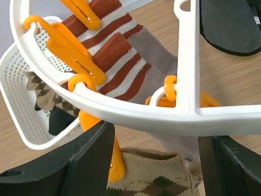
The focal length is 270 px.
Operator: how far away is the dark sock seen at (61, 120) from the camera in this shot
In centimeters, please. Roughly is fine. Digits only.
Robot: 67
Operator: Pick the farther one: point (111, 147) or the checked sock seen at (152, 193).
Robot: checked sock seen at (152, 193)
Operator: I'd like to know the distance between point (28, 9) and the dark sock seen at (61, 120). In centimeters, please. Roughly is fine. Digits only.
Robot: 50
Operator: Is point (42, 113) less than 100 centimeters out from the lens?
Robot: Yes
